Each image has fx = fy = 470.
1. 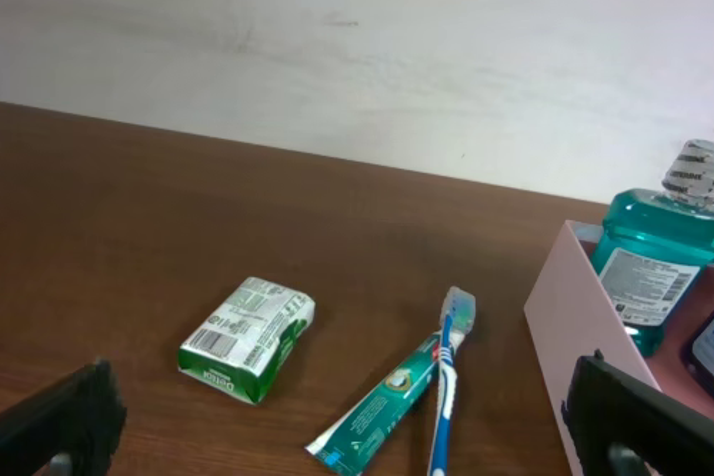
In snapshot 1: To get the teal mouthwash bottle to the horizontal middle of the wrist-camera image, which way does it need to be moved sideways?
Left.
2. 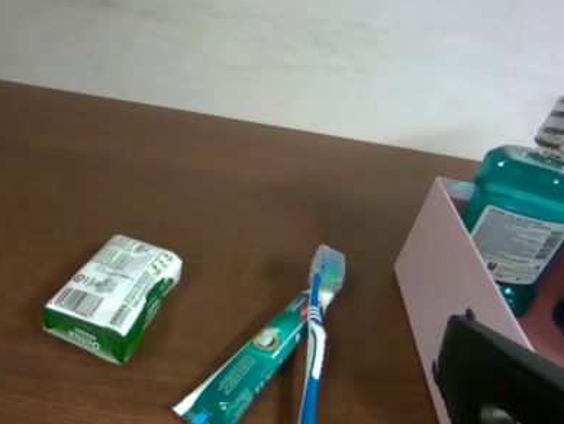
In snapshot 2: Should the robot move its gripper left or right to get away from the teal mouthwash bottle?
Left.
